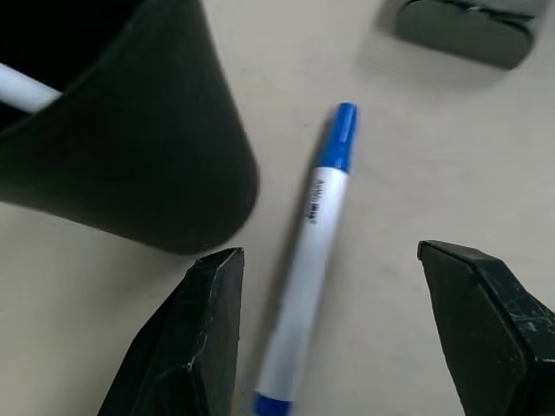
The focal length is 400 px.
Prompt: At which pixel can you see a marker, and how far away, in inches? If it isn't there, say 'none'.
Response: (312, 257), 5.8 inches

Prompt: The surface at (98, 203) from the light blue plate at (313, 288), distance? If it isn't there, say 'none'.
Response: none

